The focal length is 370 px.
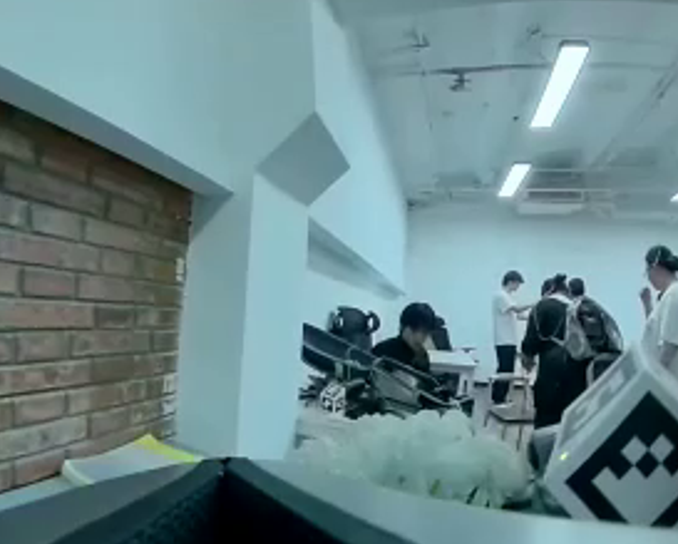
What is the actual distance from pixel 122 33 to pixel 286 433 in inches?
45.77

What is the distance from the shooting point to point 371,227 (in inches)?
111.97

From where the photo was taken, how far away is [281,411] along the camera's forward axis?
1108mm

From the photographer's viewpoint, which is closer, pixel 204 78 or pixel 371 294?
pixel 204 78

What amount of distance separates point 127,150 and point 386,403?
4.004ft

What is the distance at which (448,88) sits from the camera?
3.248 m

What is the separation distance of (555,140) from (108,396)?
16.454 ft

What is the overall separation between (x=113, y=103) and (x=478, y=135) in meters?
4.323

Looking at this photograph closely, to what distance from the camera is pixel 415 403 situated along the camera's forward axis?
1.391 metres

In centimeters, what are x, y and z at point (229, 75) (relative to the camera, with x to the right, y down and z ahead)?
(-26.4, -52.5, 89.9)

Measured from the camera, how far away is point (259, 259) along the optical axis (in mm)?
967

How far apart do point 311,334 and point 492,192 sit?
14.355 feet

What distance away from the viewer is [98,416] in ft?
2.111

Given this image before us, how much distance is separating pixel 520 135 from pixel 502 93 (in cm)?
98.7

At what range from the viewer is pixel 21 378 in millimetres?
471

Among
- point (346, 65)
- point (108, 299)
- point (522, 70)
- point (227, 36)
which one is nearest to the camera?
point (108, 299)

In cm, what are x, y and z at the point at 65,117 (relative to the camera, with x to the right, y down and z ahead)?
(-42.6, -26.1, 47.3)

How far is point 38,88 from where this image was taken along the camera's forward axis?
0.383 m

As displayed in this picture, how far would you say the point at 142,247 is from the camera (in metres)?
0.782

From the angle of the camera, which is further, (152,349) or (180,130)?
(152,349)

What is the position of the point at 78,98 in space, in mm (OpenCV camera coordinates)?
(-382, -277, 449)

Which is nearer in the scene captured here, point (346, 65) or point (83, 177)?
point (83, 177)

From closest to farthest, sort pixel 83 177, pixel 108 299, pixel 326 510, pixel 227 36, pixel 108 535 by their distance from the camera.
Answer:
pixel 108 535 → pixel 326 510 → pixel 83 177 → pixel 108 299 → pixel 227 36
